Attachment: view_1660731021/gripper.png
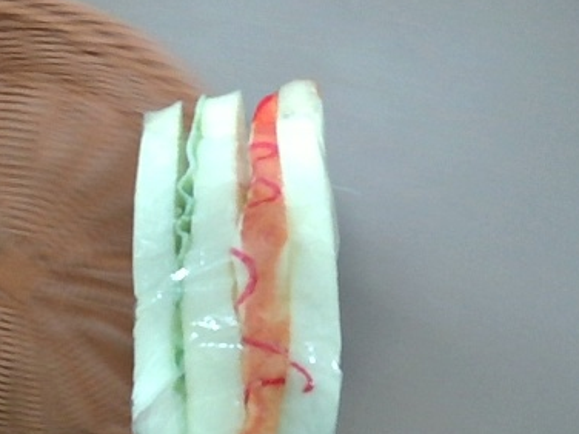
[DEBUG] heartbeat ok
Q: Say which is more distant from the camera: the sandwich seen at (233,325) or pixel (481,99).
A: pixel (481,99)
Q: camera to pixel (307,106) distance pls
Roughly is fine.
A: 5 in
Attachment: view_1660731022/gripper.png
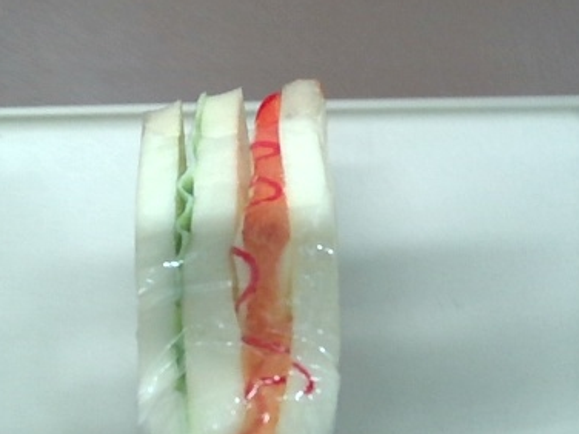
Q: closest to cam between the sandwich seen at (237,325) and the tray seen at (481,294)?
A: the sandwich
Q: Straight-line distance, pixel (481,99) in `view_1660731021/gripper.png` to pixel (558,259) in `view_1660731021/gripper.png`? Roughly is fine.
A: 4 in
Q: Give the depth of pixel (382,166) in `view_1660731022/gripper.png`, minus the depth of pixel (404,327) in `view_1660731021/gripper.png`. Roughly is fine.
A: -2 in
